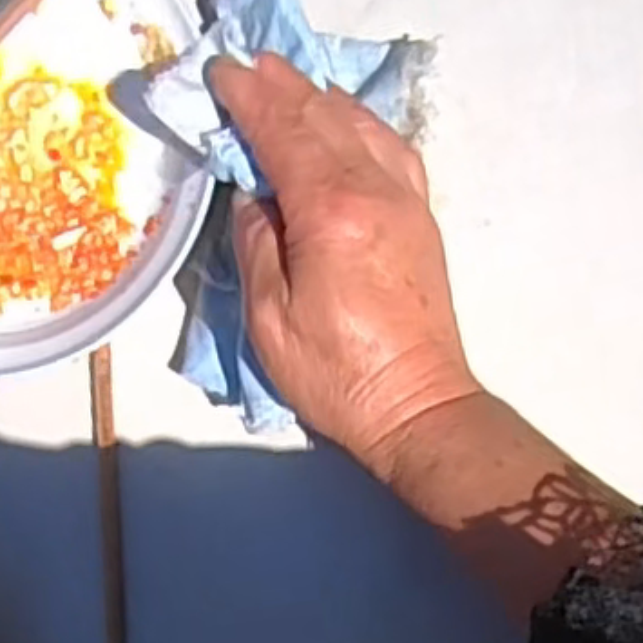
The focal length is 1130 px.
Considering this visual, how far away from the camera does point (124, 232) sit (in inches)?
17.47

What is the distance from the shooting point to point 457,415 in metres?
0.368

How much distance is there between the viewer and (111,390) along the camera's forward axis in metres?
0.443

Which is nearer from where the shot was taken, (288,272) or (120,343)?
(288,272)

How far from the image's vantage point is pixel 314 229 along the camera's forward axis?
0.376m

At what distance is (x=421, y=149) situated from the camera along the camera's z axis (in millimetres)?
446

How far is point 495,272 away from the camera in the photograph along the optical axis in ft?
1.451

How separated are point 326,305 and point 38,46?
17.6 cm

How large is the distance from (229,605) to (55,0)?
0.243 m

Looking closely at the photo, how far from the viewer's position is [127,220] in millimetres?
445

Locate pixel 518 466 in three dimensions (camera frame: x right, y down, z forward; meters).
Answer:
(0.059, 0.044, 0.347)

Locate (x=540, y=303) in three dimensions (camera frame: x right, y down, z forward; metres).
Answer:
(0.081, -0.005, 0.442)

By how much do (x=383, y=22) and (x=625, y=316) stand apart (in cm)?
14.5

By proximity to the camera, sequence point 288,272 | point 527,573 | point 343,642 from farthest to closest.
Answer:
point 343,642
point 288,272
point 527,573

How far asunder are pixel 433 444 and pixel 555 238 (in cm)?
12.0

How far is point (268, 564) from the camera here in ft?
1.418

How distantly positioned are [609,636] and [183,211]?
219 millimetres

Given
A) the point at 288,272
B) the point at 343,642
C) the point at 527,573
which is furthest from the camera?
the point at 343,642

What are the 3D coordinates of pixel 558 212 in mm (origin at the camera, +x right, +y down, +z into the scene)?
(87, -39, 445)

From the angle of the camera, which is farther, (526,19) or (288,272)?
(526,19)

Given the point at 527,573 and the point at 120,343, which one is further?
the point at 120,343

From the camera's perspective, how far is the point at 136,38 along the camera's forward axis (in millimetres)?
451

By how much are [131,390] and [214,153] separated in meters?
0.098
